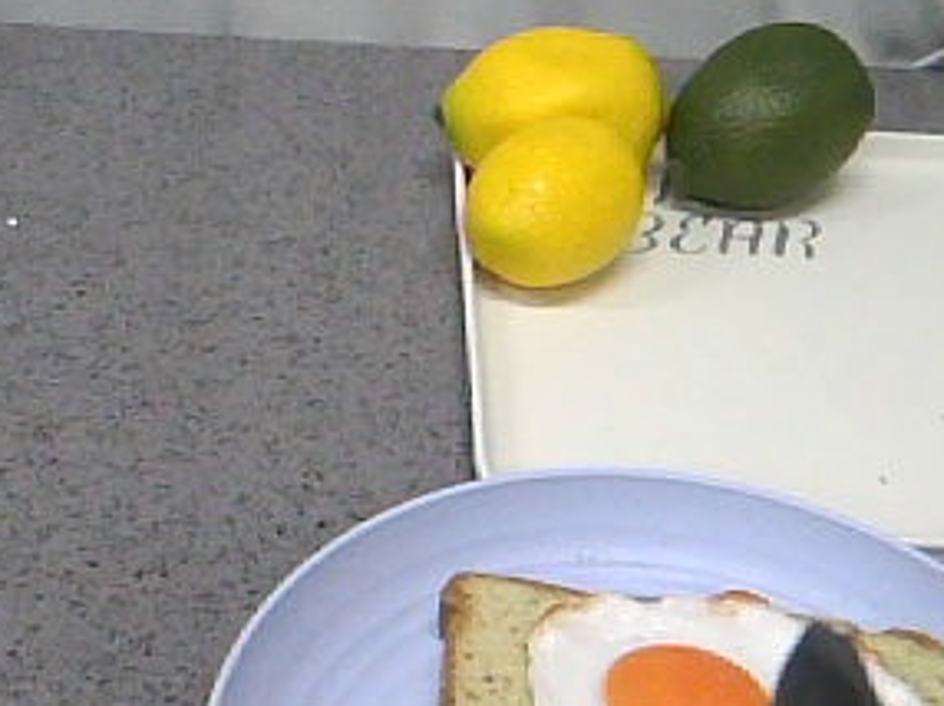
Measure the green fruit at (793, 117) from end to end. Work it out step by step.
Actual span ~ 7.6 cm
Endpoints: (671, 117), (873, 117)
Span in the image = 873 - 671 = 202 px
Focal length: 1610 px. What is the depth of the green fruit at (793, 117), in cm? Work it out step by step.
Depth = focal length * actual span / span in the image = 1610 * 7.6 / 202 = 60.6 cm
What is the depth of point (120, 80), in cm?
71.0
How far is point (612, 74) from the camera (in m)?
0.608
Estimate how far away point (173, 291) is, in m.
0.580
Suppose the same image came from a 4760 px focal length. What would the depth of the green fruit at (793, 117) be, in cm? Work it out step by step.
Depth = focal length * actual span / span in the image = 4760 * 7.6 / 202 = 179.1 cm
